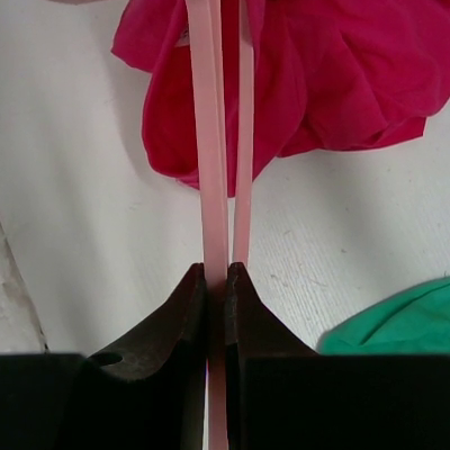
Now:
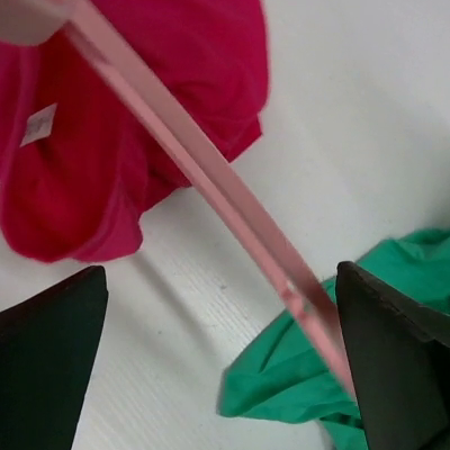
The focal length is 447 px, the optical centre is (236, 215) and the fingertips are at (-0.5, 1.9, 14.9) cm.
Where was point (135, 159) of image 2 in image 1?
[293, 103]
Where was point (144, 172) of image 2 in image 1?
[298, 119]
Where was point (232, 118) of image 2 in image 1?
[402, 102]
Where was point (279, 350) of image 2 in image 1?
[384, 330]
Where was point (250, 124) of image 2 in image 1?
[415, 117]
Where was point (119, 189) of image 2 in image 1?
[262, 127]
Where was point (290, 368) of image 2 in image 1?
[390, 350]
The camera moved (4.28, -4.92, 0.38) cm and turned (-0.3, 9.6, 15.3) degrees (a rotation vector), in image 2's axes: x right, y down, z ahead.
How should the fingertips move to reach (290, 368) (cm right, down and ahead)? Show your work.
Same point in image 1: (390, 350)
Lens distortion: small
Without the rotation = (390, 350) rotated by (0.3, -9.6, -15.3) degrees = (339, 308)
Parallax in y = 308 - 368 = -60 px
Pixels from centre = 308 - 215 = 93 px
Depth = (focal length · move down - pixels from centre · move ahead) / parallax = (447 · (-4.92) - 93 · 0.38) / (-60) = (-2199.24 - 35.34) / (-60) = -2234.58 / (-60) = 37.2 cm
Right of the camera = (x - centre x) · depth / focal length = (290 - 236) · 37.2 / 447 = 4.5 cm
Down from the camera = (y - centre y) · depth / focal length = (368 - 215) · 37.2 / 447 = 12.7 cm
From the fingertips = (right, down, depth) - fingertips = (4.5, 12.7, 37.2) - (-0.5, 1.9, 14.9) = (5.0, 10.8, 22.3) cm
Between the fingers? no
